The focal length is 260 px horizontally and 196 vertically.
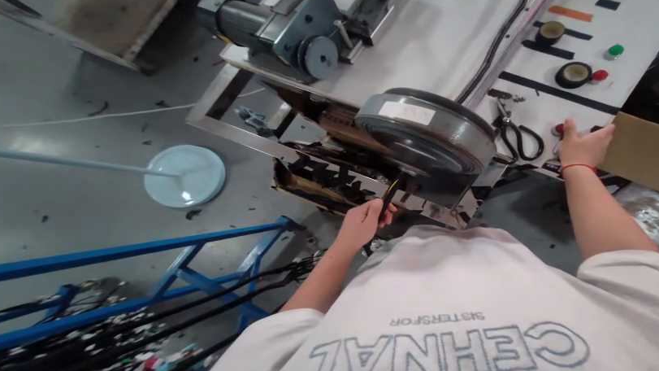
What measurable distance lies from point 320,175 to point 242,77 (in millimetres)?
365

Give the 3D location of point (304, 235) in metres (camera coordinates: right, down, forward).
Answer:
(-0.127, 0.371, 1.546)

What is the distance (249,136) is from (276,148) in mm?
72

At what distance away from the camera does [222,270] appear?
1.751 m

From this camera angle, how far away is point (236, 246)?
70.79 inches

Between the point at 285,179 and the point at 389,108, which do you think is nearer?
the point at 389,108

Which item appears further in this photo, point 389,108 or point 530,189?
point 530,189

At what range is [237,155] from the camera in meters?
1.739

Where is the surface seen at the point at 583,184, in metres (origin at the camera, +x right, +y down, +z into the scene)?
(0.374, -0.004, 0.294)

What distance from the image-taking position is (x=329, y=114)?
0.781m

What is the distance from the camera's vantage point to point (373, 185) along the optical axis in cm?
51.9

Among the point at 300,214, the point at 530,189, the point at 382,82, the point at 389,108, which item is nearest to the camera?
the point at 389,108

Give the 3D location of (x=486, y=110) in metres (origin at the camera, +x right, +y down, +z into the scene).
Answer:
(0.290, -0.191, 0.432)

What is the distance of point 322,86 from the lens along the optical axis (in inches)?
22.78

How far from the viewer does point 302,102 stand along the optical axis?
2.729ft

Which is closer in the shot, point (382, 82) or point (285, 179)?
point (382, 82)

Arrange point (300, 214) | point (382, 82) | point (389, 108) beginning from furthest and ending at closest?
1. point (300, 214)
2. point (382, 82)
3. point (389, 108)

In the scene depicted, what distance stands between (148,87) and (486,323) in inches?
95.25

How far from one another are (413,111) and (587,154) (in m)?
0.317

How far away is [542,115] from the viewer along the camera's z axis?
0.394 meters

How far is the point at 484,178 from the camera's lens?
0.434 m

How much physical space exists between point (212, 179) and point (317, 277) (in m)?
1.561

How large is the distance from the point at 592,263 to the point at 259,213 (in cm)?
162.5
